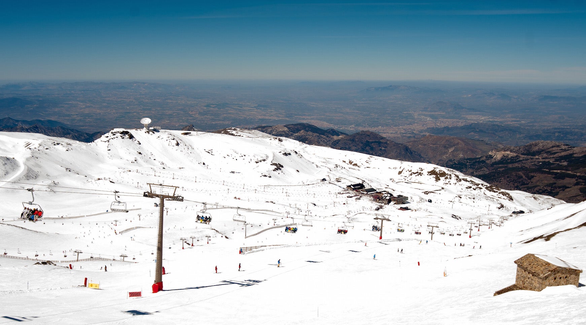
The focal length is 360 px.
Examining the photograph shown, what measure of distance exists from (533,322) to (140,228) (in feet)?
170

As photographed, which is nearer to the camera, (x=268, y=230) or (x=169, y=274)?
(x=169, y=274)

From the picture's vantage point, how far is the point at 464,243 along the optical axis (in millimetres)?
59438

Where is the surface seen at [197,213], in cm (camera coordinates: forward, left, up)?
(6281, 1671, -885)

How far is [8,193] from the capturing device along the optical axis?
6594 centimetres

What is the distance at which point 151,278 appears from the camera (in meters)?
34.1

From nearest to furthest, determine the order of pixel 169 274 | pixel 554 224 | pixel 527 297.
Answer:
pixel 527 297, pixel 169 274, pixel 554 224

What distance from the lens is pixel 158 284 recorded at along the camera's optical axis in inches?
1160

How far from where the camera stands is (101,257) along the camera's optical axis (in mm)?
43969

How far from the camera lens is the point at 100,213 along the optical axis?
6272 centimetres

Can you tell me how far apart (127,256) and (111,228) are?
1117cm

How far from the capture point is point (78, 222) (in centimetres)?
5578

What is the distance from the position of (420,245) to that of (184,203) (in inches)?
1850

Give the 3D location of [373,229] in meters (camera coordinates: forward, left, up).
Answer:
(66.94, -15.00, -12.37)

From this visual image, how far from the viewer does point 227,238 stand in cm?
5600

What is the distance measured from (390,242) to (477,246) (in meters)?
13.8

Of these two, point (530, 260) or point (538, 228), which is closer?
point (530, 260)

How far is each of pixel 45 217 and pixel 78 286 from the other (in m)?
33.4

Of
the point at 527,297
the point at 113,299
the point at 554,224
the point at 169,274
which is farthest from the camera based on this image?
the point at 554,224

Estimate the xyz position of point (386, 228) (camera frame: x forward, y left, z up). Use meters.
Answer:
(72.88, -18.98, -13.33)

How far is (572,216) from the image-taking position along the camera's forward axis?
2074 inches

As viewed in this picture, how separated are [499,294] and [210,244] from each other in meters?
41.0

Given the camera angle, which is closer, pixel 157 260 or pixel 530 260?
pixel 530 260
